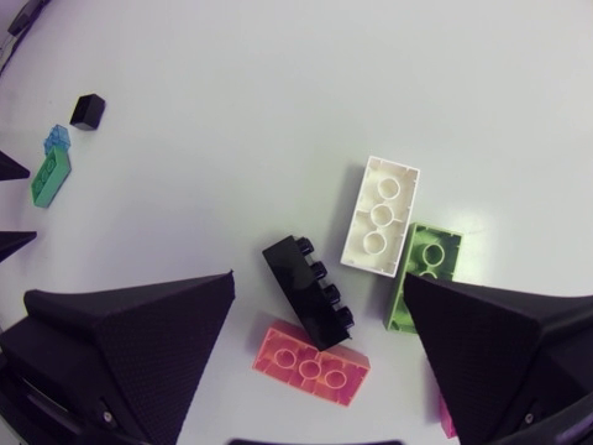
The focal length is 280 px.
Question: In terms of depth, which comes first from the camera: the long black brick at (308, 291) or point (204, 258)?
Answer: long black brick at (308, 291)

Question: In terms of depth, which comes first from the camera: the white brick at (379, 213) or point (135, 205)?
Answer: white brick at (379, 213)

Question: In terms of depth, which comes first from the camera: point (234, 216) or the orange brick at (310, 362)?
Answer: orange brick at (310, 362)

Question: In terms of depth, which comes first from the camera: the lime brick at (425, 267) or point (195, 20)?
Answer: lime brick at (425, 267)

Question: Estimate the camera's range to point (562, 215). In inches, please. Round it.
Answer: 6

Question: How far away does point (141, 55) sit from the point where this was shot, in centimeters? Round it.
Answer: 22

